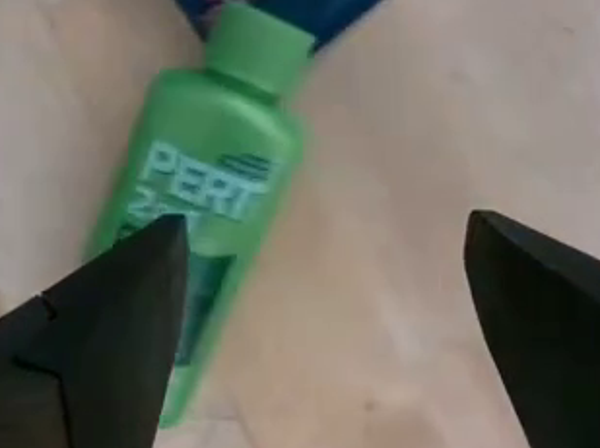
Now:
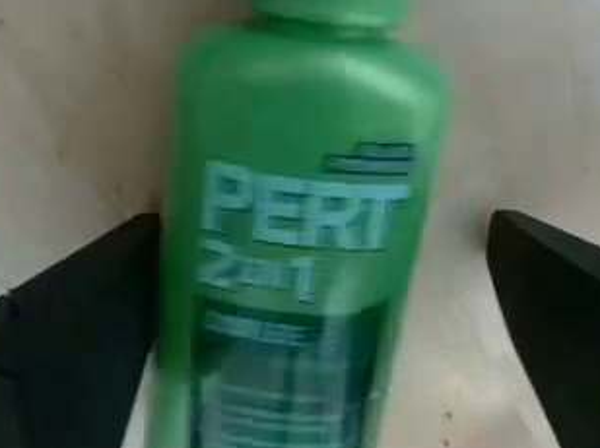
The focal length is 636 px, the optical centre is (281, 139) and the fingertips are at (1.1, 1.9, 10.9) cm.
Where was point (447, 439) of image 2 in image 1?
[367, 428]
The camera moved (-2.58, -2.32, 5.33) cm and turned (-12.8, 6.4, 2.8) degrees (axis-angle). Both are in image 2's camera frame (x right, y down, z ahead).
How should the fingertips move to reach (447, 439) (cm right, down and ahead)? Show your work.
Same point in image 1: (367, 428)
Lens distortion: small
Corrected for the turn = (367, 428) rotated by (12.8, -6.4, -2.8) degrees = (301, 266)
Shift in y = 266 - 439 = -173 px
Pixels from centre = 266 - 139 = 127 px
Depth = (focal length * move down - pixels from centre * move ahead) / shift = (636 * (-2.32) - 127 * 5.33) / (-173) = (-1475.52 - 676.91) / (-173) = -2152.43 / (-173) = 12.4 cm
Right of the camera = (x - centre x) * depth / focal length = (447 - 281) * 12.4 / 636 = 3.2 cm
Down from the camera = (y - centre y) * depth / focal length = (439 - 139) * 12.4 / 636 = 5.8 cm
From the fingertips = (right, down, depth) - fingertips = (3.2, 5.8, 12.4) - (1.1, 1.9, 10.9) = (2.1, 3.9, 1.5) cm
Would closing now pinch that exact spot? no
